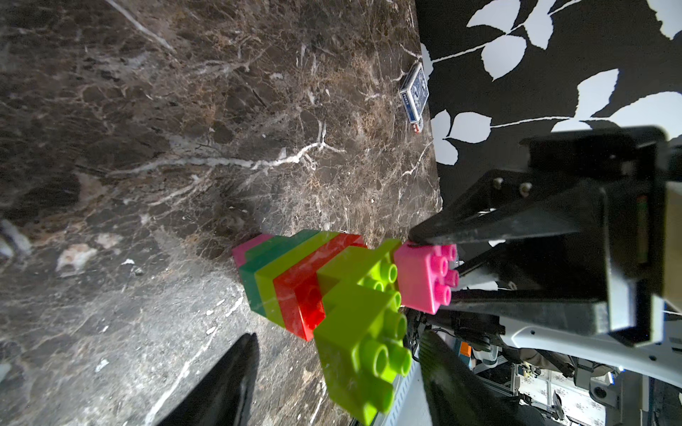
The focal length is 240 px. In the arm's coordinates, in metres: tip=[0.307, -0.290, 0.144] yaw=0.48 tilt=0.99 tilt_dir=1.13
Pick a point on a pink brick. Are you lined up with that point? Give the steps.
Pink brick: pixel (425, 280)
Spot straight below the gripper: (335, 341)
Offset right in the picture ≈ 0.051 m
Offset up in the picture ≈ 0.016 m
Picture right, in the arm's axes = (cos(yaw), sin(yaw)) = (cos(0.48), sin(0.48)) = (0.887, 0.462)
Picture up, in the arm's axes = (-sin(yaw), cos(yaw)) = (-0.462, 0.887)
Move = offset right * picture right + offset up * picture up = 0.051 * (0.887, 0.462) + 0.016 * (-0.462, 0.887) = (0.038, 0.038) m
Target = tip + move = (0.307, -0.290) + (0.038, 0.038) = (0.345, -0.252) m
Distance to move = sqrt(0.038^2 + 0.038^2) = 0.054 m
Lined up (within 0.02 m)? 0.054 >= 0.02, so no
